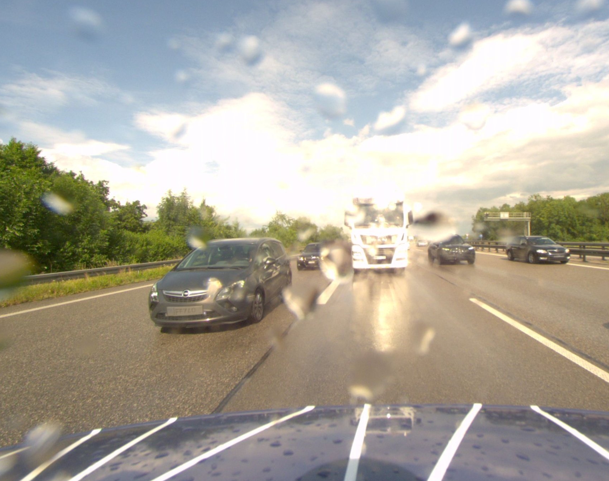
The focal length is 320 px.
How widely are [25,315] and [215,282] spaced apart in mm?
6855

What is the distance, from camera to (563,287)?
27.2 ft

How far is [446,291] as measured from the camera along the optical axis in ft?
29.7

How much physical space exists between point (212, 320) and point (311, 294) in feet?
15.5

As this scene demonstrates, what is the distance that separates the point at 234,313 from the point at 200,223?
23.6 metres

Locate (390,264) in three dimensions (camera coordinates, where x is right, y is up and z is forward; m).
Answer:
(3.82, -1.02, 13.55)

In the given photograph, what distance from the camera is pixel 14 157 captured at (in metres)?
23.0

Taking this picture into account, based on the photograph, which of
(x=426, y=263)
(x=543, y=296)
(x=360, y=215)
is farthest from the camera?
(x=426, y=263)

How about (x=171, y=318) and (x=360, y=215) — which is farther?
(x=360, y=215)

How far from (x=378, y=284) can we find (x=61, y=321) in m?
8.49

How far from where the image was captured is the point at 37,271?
1597cm

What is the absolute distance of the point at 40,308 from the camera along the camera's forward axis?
10.9 m

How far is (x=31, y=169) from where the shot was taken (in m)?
23.4

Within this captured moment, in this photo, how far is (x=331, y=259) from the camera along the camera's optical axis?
1737 centimetres

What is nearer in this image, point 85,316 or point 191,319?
point 191,319

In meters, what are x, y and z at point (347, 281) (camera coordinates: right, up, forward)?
(1.80, -1.62, 12.58)

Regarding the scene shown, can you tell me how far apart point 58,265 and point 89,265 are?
1094 mm

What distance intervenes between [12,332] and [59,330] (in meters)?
0.90

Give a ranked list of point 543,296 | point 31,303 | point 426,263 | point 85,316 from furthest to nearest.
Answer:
1. point 426,263
2. point 31,303
3. point 85,316
4. point 543,296

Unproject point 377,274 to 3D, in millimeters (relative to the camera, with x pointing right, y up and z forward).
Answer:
(3202, -1431, 13331)

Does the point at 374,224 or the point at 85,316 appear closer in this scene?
the point at 85,316

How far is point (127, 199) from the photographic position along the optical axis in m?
36.4

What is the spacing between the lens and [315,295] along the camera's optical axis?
32.7 ft
